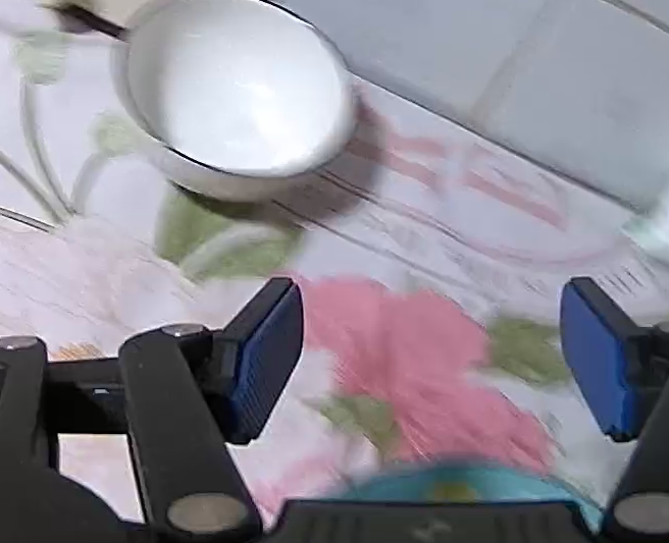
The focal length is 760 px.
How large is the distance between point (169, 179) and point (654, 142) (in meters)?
0.304

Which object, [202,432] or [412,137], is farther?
[412,137]

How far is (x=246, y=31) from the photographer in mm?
401

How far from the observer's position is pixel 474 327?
41.0 cm

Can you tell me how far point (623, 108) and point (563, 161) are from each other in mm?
61

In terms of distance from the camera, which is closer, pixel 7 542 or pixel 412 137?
pixel 7 542

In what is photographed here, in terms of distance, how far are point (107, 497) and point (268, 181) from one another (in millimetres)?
162

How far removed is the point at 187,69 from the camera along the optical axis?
0.407 m

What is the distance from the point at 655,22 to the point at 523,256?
159mm

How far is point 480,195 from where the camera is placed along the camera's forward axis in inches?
18.19

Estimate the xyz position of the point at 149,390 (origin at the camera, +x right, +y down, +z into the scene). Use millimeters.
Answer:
(-23, 15, 93)

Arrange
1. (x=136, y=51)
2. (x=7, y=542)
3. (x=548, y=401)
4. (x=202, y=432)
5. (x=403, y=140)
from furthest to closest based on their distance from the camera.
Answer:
1. (x=403, y=140)
2. (x=548, y=401)
3. (x=136, y=51)
4. (x=202, y=432)
5. (x=7, y=542)

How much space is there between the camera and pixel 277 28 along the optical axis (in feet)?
1.311

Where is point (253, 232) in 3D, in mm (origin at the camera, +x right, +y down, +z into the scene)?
(-42, -20, 397)

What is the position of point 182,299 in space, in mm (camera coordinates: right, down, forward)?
(-74, 15, 367)

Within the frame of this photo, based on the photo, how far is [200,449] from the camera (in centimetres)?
8.0

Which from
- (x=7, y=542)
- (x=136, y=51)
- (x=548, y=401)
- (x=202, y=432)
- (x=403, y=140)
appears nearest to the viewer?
(x=7, y=542)

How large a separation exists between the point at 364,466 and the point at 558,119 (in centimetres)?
25.6

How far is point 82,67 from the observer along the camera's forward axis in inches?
16.08

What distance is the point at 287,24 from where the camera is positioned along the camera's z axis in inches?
15.69

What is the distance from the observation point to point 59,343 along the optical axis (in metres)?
0.335

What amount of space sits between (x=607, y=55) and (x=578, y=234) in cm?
11.8

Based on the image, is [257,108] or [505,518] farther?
[257,108]
